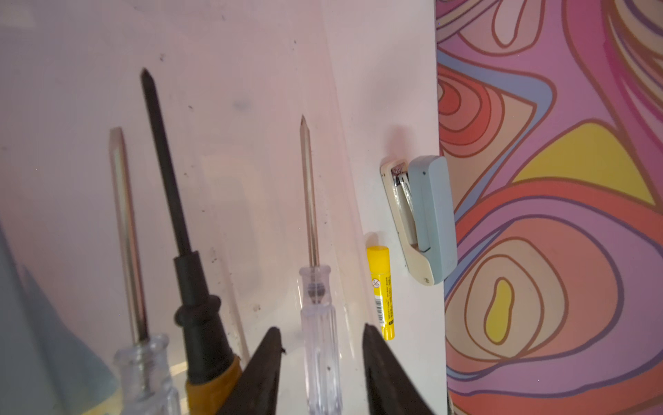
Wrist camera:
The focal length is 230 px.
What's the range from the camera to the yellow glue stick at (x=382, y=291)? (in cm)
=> Approximately 26.2 centimetres
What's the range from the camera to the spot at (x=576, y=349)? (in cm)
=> Approximately 27.0 centimetres
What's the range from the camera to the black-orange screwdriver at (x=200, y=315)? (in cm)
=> Approximately 8.3 centimetres
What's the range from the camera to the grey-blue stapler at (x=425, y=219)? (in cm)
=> Approximately 26.4 centimetres
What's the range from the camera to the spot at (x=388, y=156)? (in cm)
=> Approximately 29.9 centimetres
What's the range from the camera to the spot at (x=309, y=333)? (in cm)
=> Approximately 8.6 centimetres
